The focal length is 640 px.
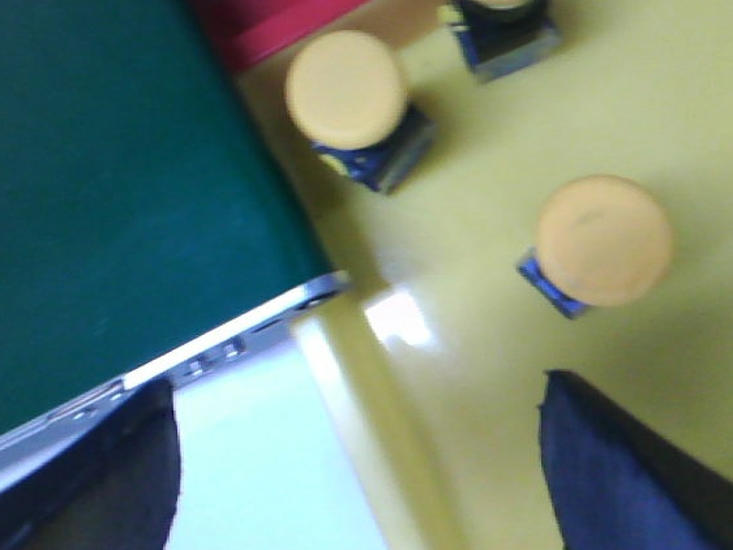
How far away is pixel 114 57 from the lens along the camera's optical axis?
222 millimetres

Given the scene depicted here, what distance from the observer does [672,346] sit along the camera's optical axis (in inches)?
9.83

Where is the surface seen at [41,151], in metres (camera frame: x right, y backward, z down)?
(-0.115, -0.225, -0.043)

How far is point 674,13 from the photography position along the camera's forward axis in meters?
0.26

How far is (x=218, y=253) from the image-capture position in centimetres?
21.0

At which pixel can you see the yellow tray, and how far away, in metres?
(673, 120), 0.256 metres

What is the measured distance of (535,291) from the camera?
0.26 m

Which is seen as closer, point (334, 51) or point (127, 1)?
point (334, 51)

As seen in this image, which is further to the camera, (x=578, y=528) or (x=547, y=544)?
(x=547, y=544)

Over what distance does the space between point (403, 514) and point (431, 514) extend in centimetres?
1.7

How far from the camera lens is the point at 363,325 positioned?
0.27 m

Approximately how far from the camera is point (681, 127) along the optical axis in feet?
0.84

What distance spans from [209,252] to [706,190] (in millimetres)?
190

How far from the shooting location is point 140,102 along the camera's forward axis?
21.9 centimetres

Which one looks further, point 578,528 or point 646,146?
point 646,146

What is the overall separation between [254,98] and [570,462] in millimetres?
202

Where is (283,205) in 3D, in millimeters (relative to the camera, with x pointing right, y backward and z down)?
(-27, -210, -23)

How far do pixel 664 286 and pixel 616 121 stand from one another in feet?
0.22
